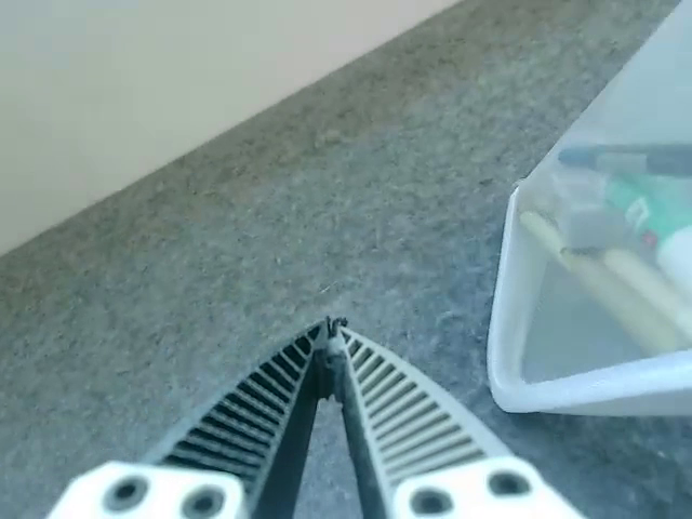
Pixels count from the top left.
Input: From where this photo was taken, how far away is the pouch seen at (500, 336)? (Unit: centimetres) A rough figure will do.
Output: 24 centimetres
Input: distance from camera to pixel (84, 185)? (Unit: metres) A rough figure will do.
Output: 0.45 metres
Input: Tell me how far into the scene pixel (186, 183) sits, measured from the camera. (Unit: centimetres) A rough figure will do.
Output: 43 centimetres
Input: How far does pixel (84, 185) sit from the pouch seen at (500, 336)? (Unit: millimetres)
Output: 392 millimetres
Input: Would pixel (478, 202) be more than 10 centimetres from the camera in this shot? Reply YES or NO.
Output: YES
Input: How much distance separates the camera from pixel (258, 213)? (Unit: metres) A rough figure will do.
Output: 0.37 metres
